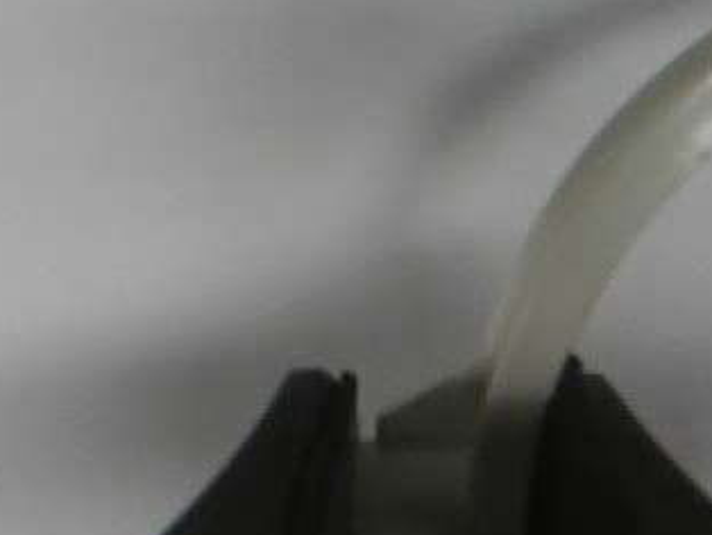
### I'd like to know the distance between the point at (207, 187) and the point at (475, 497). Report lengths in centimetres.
9.9

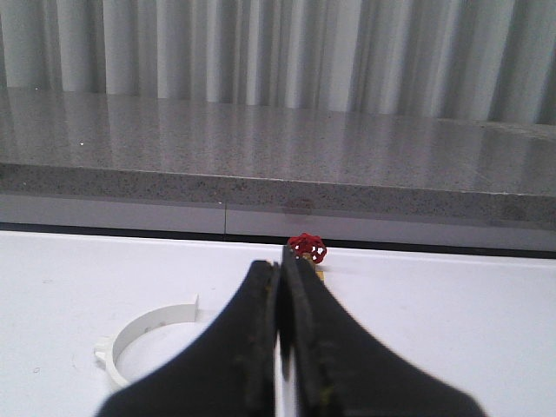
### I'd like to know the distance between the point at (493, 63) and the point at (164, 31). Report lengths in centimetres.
80.8

